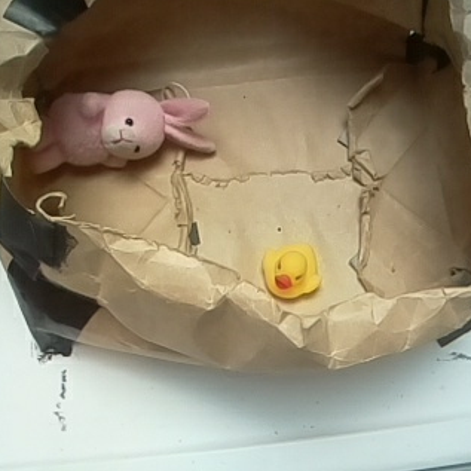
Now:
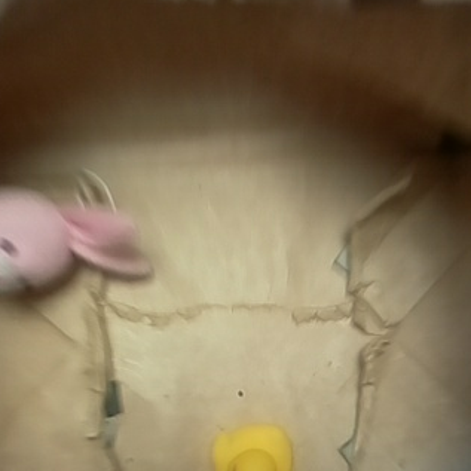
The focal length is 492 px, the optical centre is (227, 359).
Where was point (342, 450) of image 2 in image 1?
[351, 262]
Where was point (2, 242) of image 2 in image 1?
[127, 119]
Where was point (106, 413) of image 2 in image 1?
[191, 242]
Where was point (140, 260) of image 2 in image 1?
[209, 142]
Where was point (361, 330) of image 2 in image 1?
[359, 183]
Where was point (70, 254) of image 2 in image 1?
[164, 135]
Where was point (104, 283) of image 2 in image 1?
[185, 158]
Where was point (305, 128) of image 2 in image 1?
[313, 53]
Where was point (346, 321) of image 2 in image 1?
[348, 178]
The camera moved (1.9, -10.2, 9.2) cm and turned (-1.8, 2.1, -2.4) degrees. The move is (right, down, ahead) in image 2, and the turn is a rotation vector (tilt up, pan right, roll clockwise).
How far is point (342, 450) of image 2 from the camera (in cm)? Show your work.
In image 1: (351, 262)
Lens distortion: small
Without the rotation = (351, 262) rotated by (1.8, -2.1, 2.4) degrees = (337, 252)
Shift in y = 252 - 450 = -198 px
Pixels from centre = 252 - 359 = -107 px
Depth = (focal length * move down - pixels from centre * move ahead) / shift = (492 * (-10.2) - (-107) * 9.2) / (-198) = (-5018.4 - (-984.4)) / (-198) = -4034 / (-198) = 20.4 cm
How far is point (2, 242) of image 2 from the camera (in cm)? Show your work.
In image 1: (127, 119)
Lens distortion: small
Without the rotation = (127, 119) rotated by (1.8, -2.1, 2.4) degrees = (117, 93)
Shift in y = 93 - 242 = -149 px
Pixels from centre = 93 - 359 = -266 px
Depth = (focal length * move down - pixels from centre * move ahead) / shift = (492 * (-10.2) - (-266) * 9.2) / (-149) = (-5018.4 - (-2447.2)) / (-149) = -2571.2 / (-149) = 17.3 cm
